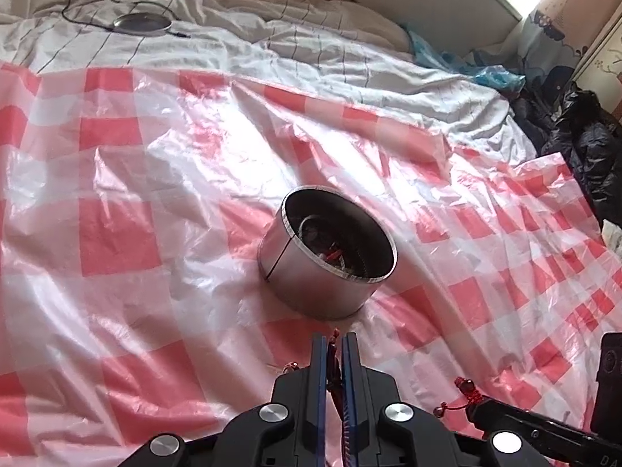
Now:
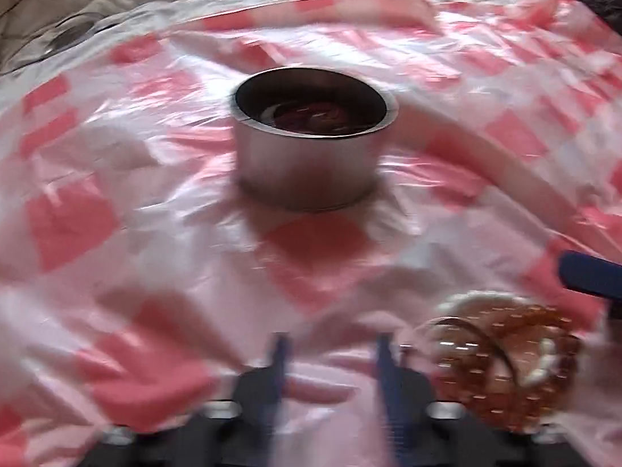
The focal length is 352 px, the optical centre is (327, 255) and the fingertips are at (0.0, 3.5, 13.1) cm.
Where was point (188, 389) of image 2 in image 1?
[193, 420]
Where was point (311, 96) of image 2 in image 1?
[337, 219]
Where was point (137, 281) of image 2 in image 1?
[172, 321]
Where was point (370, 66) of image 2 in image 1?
[385, 203]
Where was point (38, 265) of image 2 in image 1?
[78, 265]
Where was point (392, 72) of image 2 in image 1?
[399, 216]
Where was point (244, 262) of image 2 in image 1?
[255, 339]
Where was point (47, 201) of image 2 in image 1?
[99, 208]
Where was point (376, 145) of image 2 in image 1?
[372, 287]
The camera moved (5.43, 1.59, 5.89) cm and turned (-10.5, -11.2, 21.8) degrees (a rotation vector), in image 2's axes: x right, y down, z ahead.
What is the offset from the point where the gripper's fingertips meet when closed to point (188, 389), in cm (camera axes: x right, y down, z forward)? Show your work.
Same point in image 1: (193, 420)
Lens distortion: noticeable, but triangulation still works here
Corrected for the turn = (193, 420) rotated by (10.5, 11.2, -21.8) degrees = (323, 365)
Shift in x = 323 - 188 = 135 px
Pixels from centre = 323 - 327 = -4 px
Depth = (focal length * move right - pixels from centre * move ahead) / shift = (352 * 5.43 - (-4) * 5.89) / 135 = (1911.36 - (-23.56)) / 135 = 1934.92 / 135 = 14.3 cm
Right of the camera ~ -6.4 cm
Down from the camera ~ 6.1 cm
Offset = (right, down, depth) - fingertips = (-6.4, 6.1, 14.3) - (0.0, 3.5, 13.1) = (-6.4, 2.6, 1.2) cm
Between the fingers? no
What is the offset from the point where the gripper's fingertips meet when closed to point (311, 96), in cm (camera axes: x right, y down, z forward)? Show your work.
Same point in image 1: (337, 219)
Lens distortion: small
Corrected for the turn = (337, 219) rotated by (10.5, 11.2, -21.8) degrees = (379, 137)
Shift in x = 379 - 311 = 68 px
Pixels from centre = 379 - 327 = 52 px
Depth = (focal length * move right - pixels from centre * move ahead) / shift = (352 * 5.43 - 52 * 5.89) / 68 = (1911.36 - 306.28) / 68 = 1605.08 / 68 = 23.6 cm
Right of the camera ~ -1.2 cm
Down from the camera ~ -11.5 cm
Offset = (right, down, depth) - fingertips = (-1.2, -11.5, 23.6) - (0.0, 3.5, 13.1) = (-1.2, -15.0, 10.5) cm
Between the fingers? no
